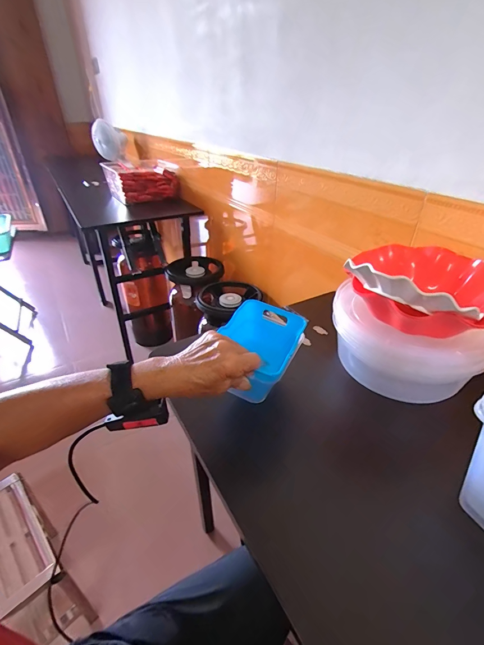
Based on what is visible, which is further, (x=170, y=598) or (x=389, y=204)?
(x=389, y=204)

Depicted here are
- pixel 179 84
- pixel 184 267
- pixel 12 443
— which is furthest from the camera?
pixel 179 84

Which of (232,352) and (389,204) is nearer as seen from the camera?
(232,352)

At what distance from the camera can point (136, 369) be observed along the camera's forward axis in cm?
36.3

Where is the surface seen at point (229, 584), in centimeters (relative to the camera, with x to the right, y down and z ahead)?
(-1.9, 39.3, 48.5)

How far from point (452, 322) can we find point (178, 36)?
161.9 cm

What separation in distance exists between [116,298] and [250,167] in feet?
2.626

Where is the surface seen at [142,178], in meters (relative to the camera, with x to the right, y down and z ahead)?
(-0.439, -0.640, 1.433)

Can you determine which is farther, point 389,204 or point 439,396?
point 389,204

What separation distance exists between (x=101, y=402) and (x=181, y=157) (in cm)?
141.1

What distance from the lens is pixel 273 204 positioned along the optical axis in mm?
1608

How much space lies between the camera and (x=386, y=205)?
65.5cm

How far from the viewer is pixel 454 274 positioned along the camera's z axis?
531 mm

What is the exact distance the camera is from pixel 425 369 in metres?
0.454

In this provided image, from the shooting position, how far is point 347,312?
21.48 inches

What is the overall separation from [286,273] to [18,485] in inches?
37.77

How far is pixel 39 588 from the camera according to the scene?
2.147 feet

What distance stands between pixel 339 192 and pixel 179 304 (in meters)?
0.811

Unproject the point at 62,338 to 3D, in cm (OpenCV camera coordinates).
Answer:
(-113.3, 10.1, 203.8)

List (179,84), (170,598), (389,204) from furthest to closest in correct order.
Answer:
(179,84) → (389,204) → (170,598)

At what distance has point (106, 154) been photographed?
81.27 inches

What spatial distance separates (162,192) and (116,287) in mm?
492

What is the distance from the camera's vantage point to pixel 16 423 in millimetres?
311
